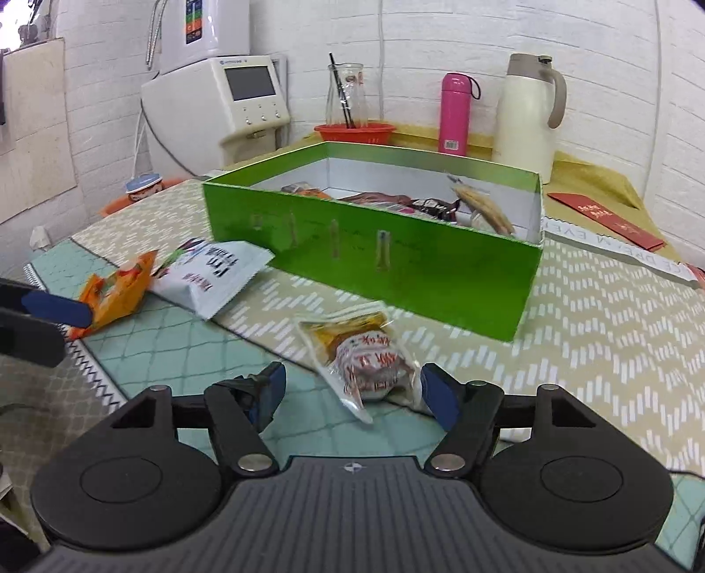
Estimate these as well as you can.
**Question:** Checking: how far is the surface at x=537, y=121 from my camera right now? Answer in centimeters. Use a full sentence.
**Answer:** Along the camera's viewing axis, the surface at x=537, y=121 is 48.7 centimeters out.

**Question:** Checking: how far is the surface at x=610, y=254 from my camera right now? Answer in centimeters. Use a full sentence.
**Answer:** Along the camera's viewing axis, the surface at x=610, y=254 is 29.7 centimeters out.

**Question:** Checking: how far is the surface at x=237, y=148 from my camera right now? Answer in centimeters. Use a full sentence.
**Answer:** Along the camera's viewing axis, the surface at x=237, y=148 is 76.8 centimeters out.

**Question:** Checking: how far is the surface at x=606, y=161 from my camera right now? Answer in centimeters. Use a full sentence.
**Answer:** Along the camera's viewing axis, the surface at x=606, y=161 is 52.9 centimeters out.

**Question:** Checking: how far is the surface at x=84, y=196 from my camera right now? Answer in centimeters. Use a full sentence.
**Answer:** Along the camera's viewing axis, the surface at x=84, y=196 is 77.6 centimeters out.

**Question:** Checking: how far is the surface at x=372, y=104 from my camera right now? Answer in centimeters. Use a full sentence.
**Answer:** Along the camera's viewing axis, the surface at x=372, y=104 is 74.0 centimeters out.

